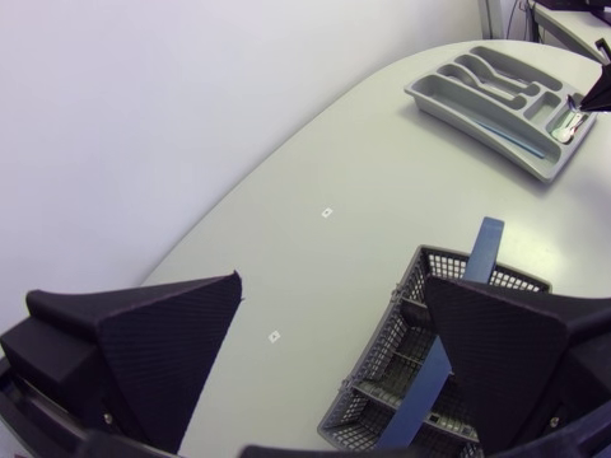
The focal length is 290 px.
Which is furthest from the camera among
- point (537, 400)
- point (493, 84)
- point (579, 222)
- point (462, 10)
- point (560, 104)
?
point (462, 10)

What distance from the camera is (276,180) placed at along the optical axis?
2.075 feet

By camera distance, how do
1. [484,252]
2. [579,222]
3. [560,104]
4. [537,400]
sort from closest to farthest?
[537,400] < [484,252] < [579,222] < [560,104]

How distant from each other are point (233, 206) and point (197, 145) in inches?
6.41

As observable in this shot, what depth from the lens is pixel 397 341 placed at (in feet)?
1.01

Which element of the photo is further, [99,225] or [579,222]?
[99,225]

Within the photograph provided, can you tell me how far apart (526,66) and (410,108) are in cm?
31.2

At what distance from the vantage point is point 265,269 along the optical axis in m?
0.51

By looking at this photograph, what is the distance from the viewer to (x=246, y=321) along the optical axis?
0.47 m

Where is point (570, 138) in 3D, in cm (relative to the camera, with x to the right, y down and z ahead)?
(48.3, -15.8, 34.0)

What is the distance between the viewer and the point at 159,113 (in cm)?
51.3

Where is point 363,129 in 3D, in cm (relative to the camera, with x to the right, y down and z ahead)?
(12.6, -22.0, 60.1)

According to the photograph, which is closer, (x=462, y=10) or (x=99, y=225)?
(x=99, y=225)

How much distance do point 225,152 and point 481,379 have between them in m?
0.67

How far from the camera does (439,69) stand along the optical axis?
0.52m

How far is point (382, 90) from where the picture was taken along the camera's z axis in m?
0.65

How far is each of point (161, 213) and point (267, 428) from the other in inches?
20.22

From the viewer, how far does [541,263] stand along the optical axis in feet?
0.98

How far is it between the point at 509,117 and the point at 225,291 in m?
0.55

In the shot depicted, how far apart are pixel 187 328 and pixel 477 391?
0.09 metres

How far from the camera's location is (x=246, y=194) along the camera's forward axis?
25.79 inches

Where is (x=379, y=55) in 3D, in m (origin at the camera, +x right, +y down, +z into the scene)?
(0.212, -0.511, 0.719)

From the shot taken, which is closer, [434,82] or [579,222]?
[579,222]
